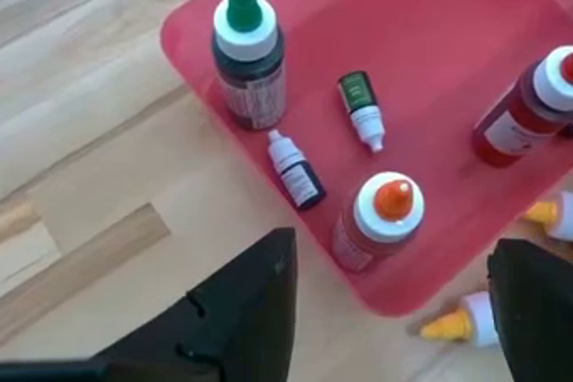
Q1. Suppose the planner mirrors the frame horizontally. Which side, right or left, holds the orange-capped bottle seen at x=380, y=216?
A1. Left.

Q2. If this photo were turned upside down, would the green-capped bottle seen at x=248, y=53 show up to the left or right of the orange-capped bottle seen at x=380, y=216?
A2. Right.

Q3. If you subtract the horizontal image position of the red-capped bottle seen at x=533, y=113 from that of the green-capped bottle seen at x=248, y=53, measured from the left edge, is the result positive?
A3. No.

